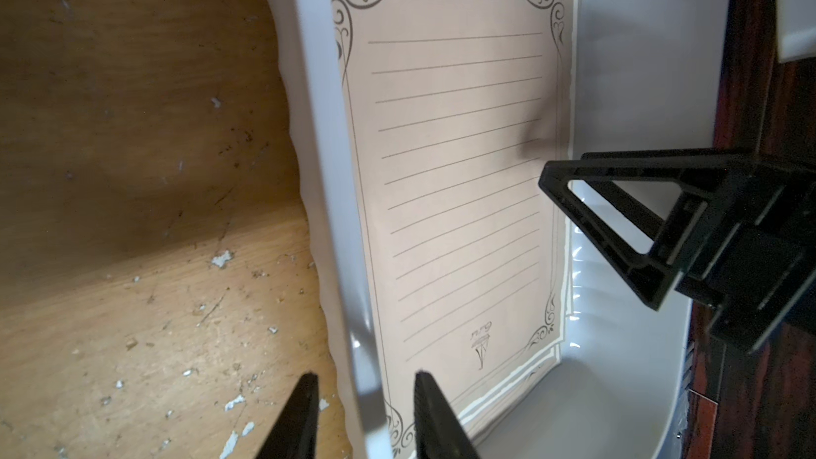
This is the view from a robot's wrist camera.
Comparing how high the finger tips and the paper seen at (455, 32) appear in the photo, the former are lower.
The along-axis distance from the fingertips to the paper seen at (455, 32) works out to 4.7 in.
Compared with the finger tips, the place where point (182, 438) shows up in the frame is lower.
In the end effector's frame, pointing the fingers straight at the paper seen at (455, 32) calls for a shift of 1.9 in to the right and 3.3 in up.
